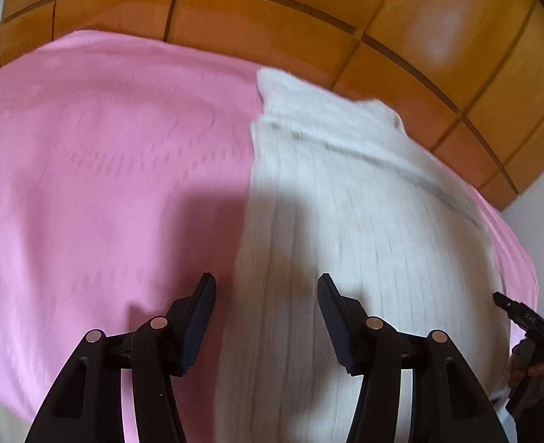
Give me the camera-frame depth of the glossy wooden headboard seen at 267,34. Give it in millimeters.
338
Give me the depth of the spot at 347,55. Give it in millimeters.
365
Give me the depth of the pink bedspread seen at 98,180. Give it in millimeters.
115
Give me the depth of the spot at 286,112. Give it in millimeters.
219
